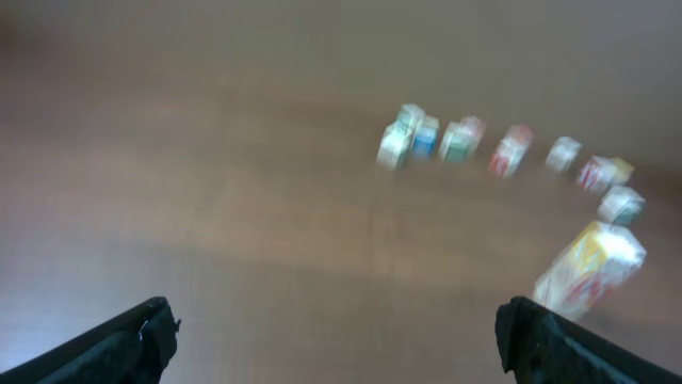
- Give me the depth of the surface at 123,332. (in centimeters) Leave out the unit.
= 7
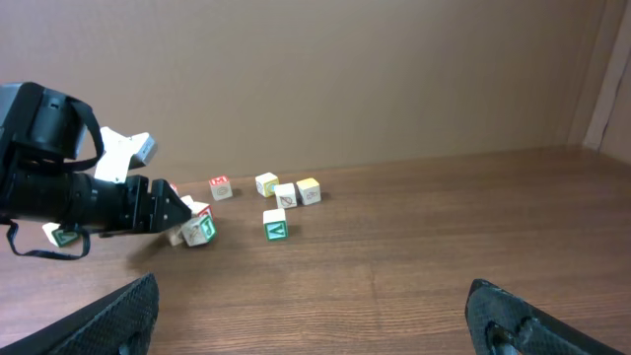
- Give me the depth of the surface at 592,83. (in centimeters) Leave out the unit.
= 59
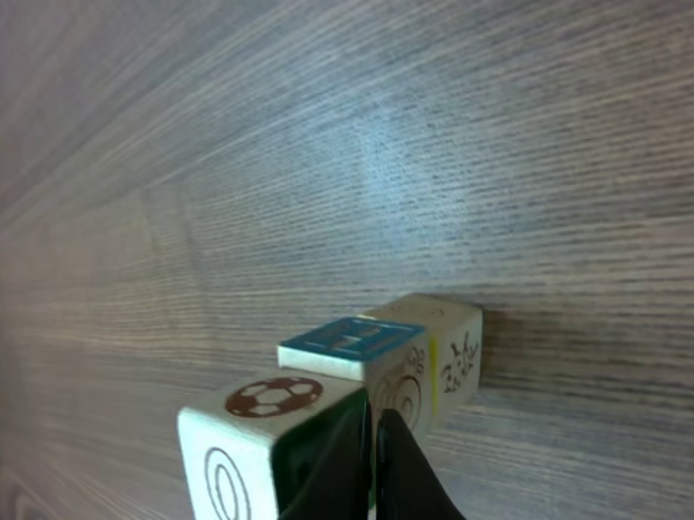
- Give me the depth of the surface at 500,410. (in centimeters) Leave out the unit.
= 15
